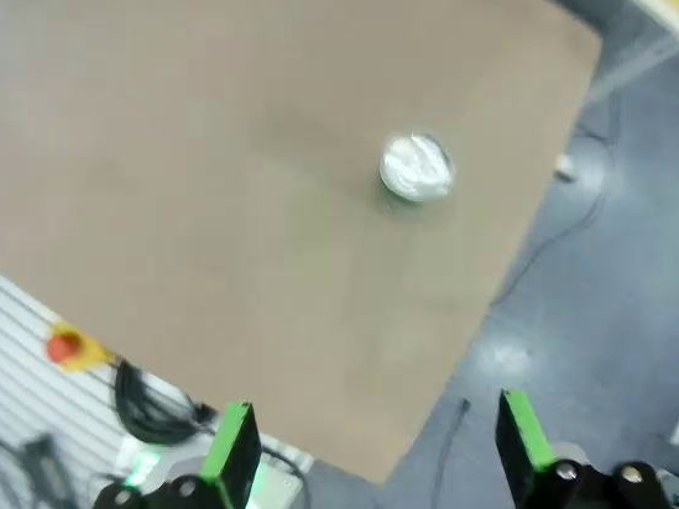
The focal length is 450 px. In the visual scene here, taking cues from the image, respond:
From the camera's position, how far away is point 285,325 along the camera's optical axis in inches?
17.20

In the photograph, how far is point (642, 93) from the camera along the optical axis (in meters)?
1.378

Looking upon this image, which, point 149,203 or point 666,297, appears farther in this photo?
point 666,297

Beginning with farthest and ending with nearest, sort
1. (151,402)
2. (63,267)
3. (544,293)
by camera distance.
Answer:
(544,293)
(151,402)
(63,267)

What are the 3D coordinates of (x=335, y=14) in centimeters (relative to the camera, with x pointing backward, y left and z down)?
(-43.9, 0.5, -26.4)

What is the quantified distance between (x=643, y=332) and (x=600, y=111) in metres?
0.840

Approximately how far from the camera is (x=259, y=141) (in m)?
0.436

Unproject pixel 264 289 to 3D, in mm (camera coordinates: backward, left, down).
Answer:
(-436, 75, 35)

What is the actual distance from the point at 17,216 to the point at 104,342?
186 millimetres

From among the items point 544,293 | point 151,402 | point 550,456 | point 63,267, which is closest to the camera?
point 550,456

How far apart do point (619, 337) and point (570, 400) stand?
0.293 m

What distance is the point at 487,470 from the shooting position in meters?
1.365

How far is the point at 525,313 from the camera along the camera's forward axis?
53.62 inches

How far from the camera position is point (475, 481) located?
4.476 ft

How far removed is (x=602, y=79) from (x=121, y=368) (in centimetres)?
103.5

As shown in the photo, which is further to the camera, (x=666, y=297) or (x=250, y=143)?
(x=666, y=297)

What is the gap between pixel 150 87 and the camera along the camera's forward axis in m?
0.432

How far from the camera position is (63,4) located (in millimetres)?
429

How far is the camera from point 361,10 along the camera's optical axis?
44.0 cm

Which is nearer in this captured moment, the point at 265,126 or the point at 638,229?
the point at 265,126

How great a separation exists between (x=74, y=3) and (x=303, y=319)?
489 millimetres

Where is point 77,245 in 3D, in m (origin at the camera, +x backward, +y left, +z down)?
(-0.428, 0.286, -0.011)

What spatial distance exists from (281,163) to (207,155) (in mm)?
78
